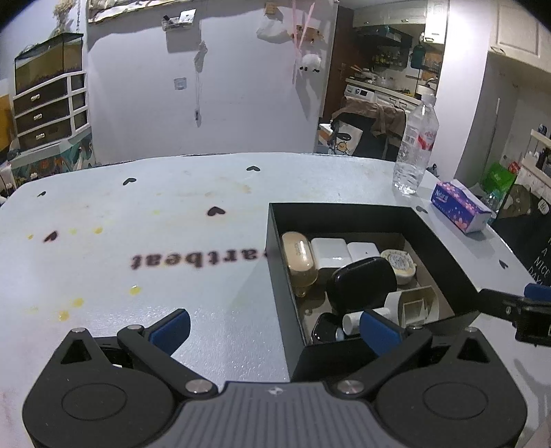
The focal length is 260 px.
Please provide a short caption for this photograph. An open black box of assorted items rests on a white table in a cluttered room.
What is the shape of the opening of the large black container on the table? The opening of the container is rectangular.
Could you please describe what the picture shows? The picture shows a white table bearing an open black box filled with black and white objects, with a plastic bottle and a purple carton nearby, dark gripper parts in the foreground, and drawers and a kitchen-like area in the background.
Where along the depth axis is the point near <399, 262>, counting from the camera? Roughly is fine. 0.30 m
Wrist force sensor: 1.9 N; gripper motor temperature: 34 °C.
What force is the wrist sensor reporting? 1.9 N.
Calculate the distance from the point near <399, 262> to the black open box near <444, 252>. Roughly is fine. 0.06 m
